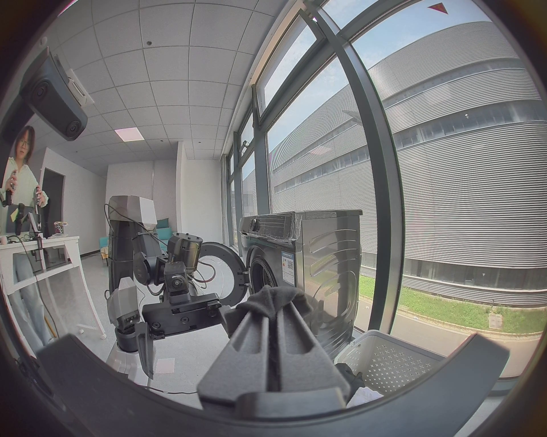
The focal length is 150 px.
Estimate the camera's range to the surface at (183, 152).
I'd say 387.1 centimeters.

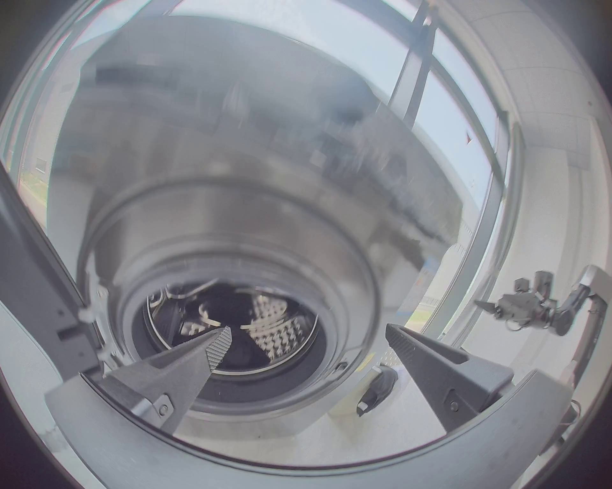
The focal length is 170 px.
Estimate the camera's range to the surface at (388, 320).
I'd say 26.4 centimeters.

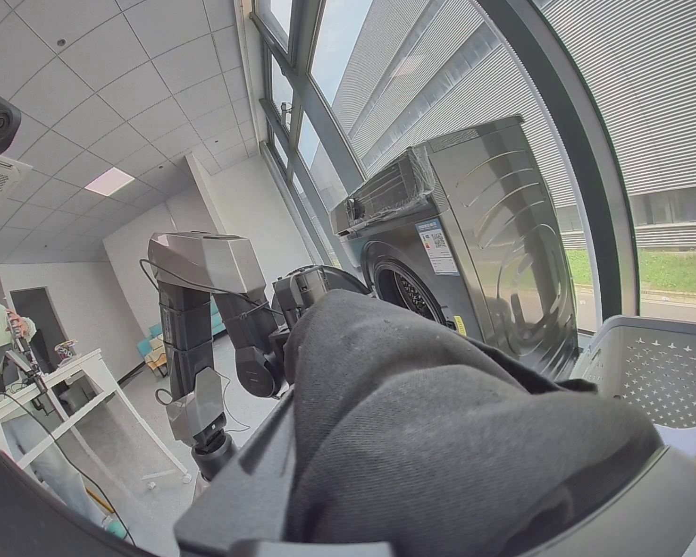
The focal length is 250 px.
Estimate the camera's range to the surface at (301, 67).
I'd say 156.5 centimeters.

